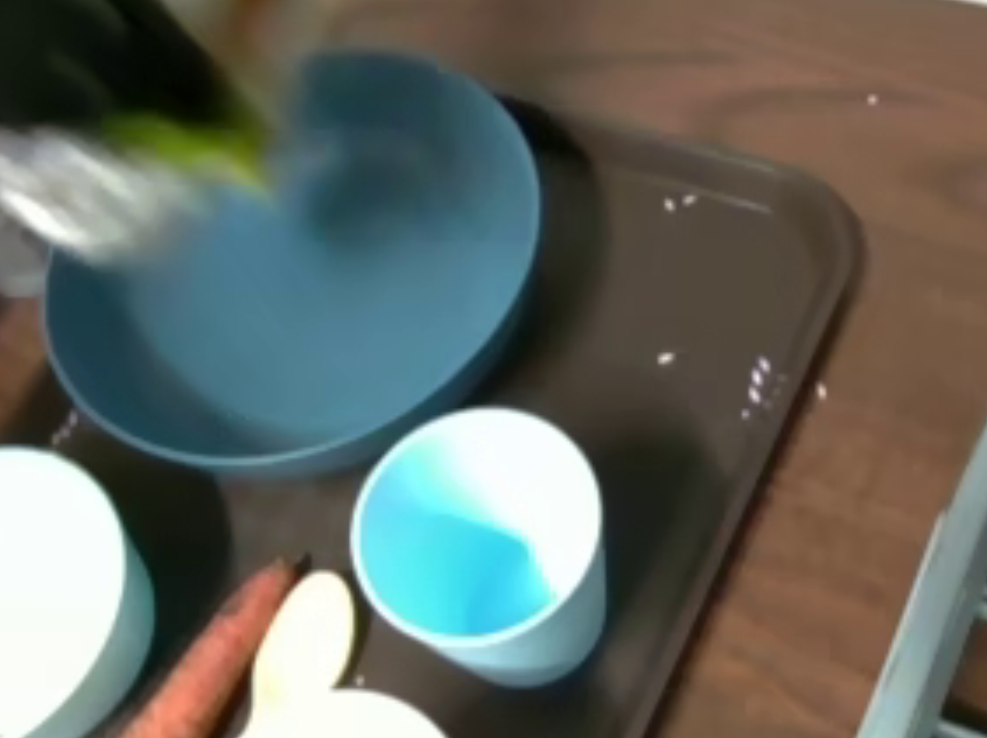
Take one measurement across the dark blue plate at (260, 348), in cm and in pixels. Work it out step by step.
Physical size ~ 19.7 cm
Edge pixels: (118, 435), (519, 130)
Apparent size = sqrt((519 - 118)**2 + (435 - 130)**2) = 504 px
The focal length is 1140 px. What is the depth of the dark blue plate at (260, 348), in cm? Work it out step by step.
Distance = focal length * physical size / apparent size = 1140 * 19.7 / 504 = 44.6 cm
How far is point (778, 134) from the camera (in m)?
0.501
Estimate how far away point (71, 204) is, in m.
0.331
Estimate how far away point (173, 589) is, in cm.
44.0
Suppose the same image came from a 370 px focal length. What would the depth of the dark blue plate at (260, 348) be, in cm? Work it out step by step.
Distance = focal length * physical size / apparent size = 370 * 19.7 / 504 = 14.5 cm
